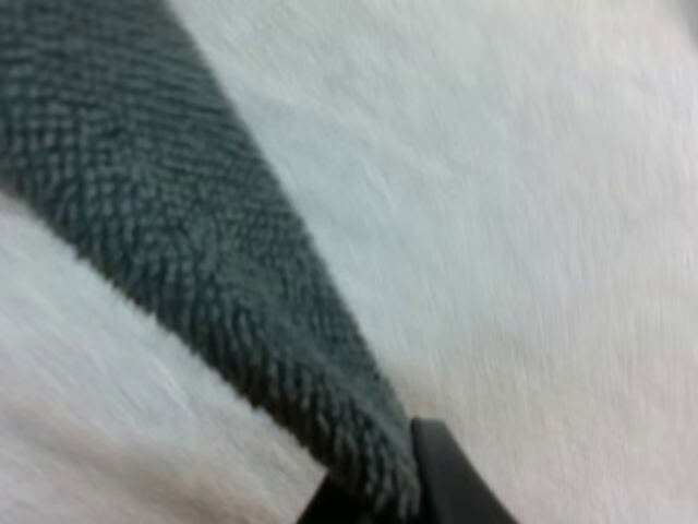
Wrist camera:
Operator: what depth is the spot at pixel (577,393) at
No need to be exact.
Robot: Approximately 0.29 meters
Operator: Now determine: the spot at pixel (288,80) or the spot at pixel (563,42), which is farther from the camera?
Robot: The spot at pixel (563,42)
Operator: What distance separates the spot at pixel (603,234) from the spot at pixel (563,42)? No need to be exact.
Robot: Approximately 0.10 meters
